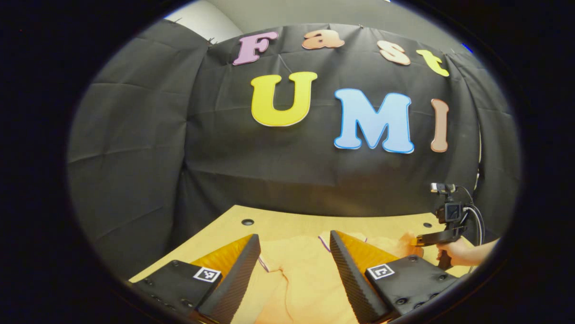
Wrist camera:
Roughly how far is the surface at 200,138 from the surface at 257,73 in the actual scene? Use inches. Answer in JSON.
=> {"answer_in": 22.5}
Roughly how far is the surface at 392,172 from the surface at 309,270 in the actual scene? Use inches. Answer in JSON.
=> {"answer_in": 23.7}
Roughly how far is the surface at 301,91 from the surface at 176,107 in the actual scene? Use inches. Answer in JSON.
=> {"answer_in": 33.8}
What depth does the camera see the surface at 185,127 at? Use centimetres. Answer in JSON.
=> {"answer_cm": 90.0}
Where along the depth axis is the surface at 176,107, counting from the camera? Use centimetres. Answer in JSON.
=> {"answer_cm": 79.7}
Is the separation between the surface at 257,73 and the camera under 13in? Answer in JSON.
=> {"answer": false}
